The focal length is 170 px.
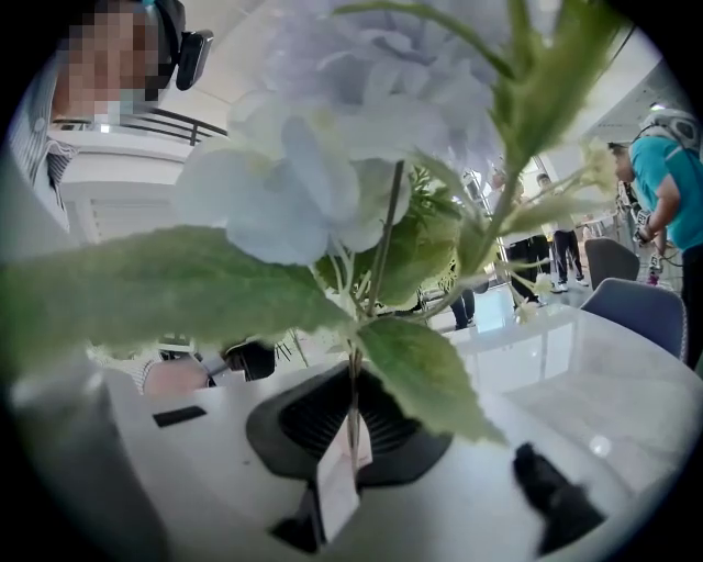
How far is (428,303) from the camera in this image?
259.9 cm
